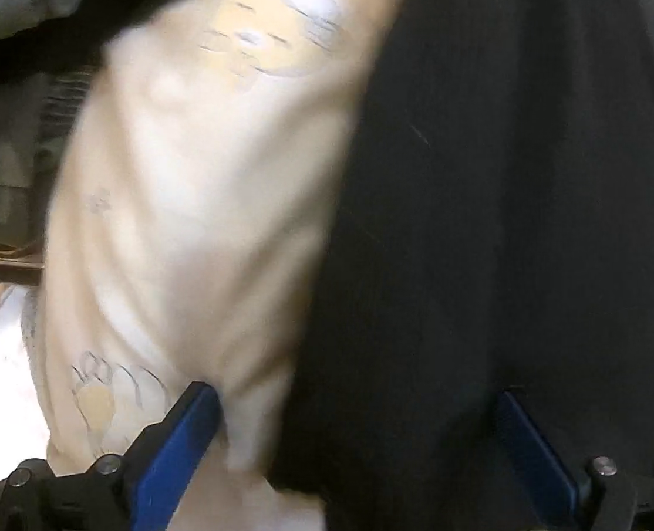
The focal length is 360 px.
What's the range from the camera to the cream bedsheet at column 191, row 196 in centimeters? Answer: 10.1 cm
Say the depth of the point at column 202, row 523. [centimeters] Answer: 10.1 cm
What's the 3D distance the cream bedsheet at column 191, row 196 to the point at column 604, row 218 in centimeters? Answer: 13.8 cm
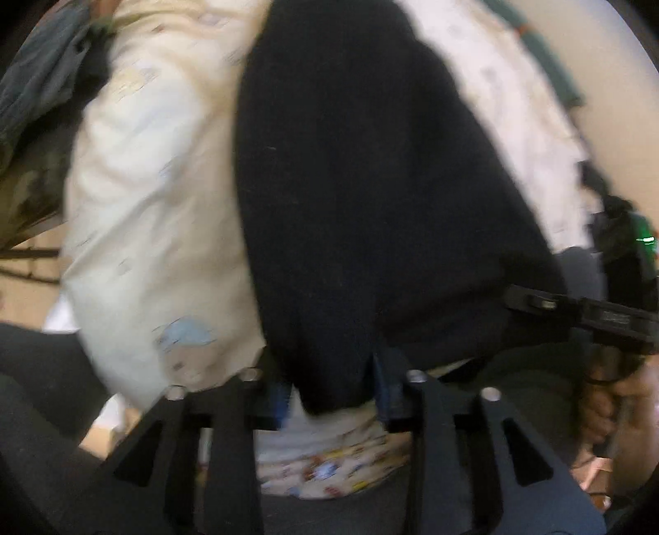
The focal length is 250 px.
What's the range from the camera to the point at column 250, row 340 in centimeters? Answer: 15.4 cm
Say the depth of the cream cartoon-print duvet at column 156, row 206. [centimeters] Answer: 13.9 cm
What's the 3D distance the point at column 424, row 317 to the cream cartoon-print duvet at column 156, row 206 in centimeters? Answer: 19.8 cm
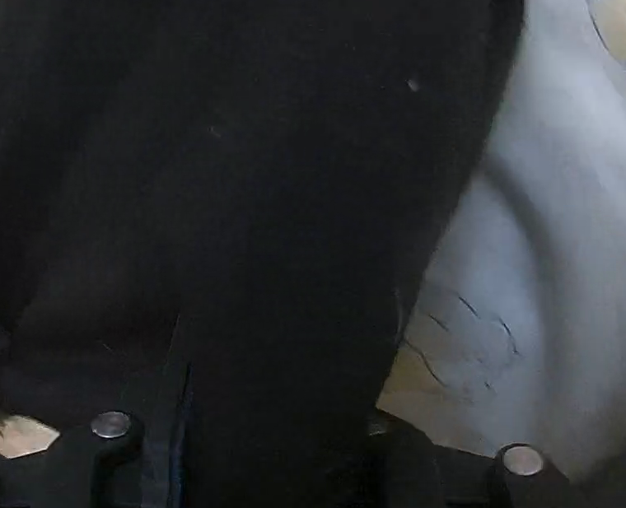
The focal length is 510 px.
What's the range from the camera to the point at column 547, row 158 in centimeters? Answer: 15.3 cm
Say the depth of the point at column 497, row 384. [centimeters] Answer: 17.1 cm
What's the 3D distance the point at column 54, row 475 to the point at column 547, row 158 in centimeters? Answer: 15.9 cm
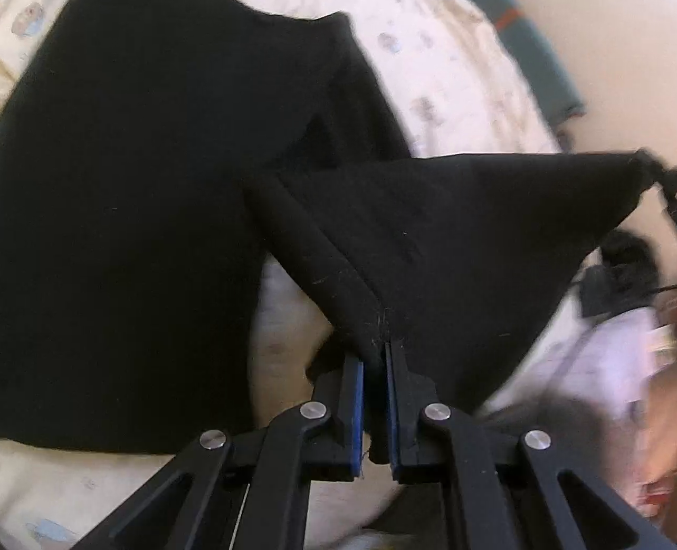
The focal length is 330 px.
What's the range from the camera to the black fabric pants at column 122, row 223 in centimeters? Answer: 20.2 cm
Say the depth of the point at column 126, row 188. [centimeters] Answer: 20.7 cm
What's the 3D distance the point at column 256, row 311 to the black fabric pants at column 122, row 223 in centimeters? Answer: 12.6 cm
